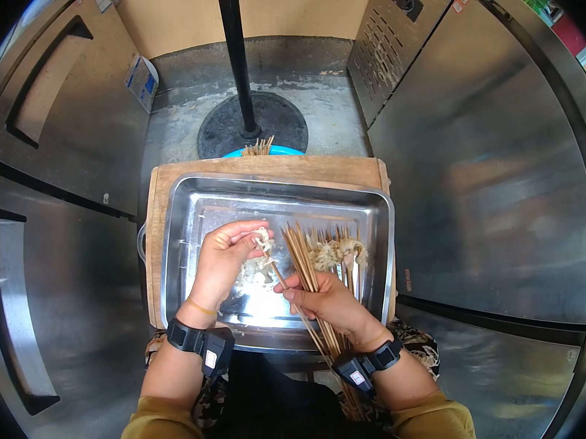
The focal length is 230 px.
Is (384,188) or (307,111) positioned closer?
(384,188)

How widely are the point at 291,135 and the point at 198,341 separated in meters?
0.712

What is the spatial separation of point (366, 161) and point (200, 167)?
0.330 meters

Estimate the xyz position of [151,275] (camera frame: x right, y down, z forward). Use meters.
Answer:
(-0.271, 0.106, 0.362)

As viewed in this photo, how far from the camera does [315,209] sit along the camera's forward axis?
400 millimetres

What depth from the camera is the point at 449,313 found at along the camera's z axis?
0.360 metres

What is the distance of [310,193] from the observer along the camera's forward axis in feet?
1.317

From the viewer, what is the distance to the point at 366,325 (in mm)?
257

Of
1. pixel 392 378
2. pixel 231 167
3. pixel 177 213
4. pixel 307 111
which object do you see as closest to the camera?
pixel 392 378

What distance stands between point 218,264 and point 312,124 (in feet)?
2.472

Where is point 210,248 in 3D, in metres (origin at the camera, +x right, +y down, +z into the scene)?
(-0.102, 0.035, 0.264)

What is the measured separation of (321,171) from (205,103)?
2.332 ft

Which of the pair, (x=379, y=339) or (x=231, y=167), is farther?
(x=231, y=167)

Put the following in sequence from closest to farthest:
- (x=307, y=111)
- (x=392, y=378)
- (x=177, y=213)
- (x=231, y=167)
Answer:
(x=392, y=378), (x=177, y=213), (x=231, y=167), (x=307, y=111)

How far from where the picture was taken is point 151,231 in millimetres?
373

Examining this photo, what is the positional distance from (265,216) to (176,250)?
0.553 ft

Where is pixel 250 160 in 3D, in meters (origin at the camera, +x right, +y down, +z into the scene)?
(-0.081, -0.112, 0.414)

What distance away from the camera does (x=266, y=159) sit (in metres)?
0.417

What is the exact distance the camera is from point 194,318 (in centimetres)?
23.5

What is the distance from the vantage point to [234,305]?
0.366 metres

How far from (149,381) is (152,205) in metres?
0.319

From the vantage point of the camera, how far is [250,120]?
0.660 metres

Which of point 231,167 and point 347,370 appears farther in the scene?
point 231,167
